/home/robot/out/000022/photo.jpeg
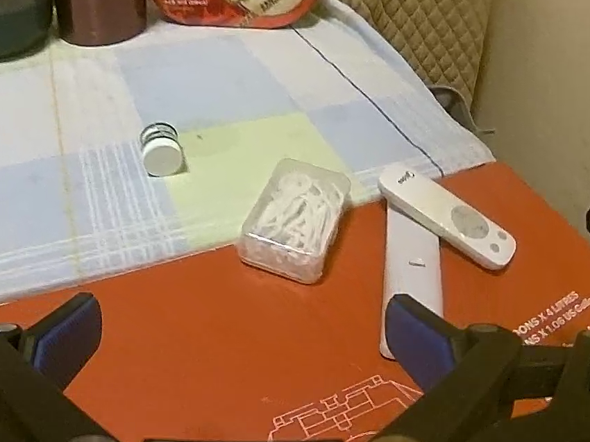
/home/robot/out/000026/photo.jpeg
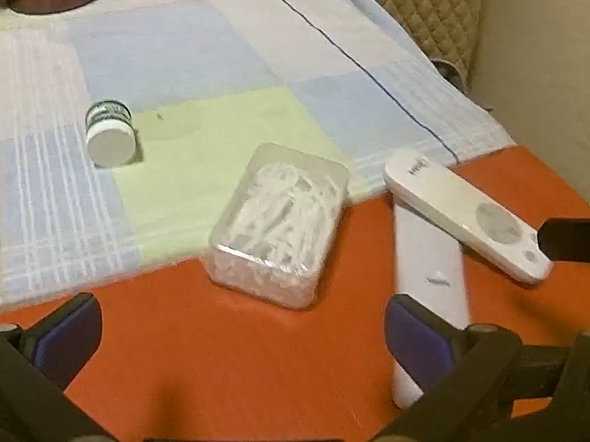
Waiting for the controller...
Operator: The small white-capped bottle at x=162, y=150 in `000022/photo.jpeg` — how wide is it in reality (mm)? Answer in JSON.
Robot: {"value_mm": 32}
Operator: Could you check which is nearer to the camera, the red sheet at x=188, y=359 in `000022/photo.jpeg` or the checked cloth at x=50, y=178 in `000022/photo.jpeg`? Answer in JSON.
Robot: {"value": "red sheet"}
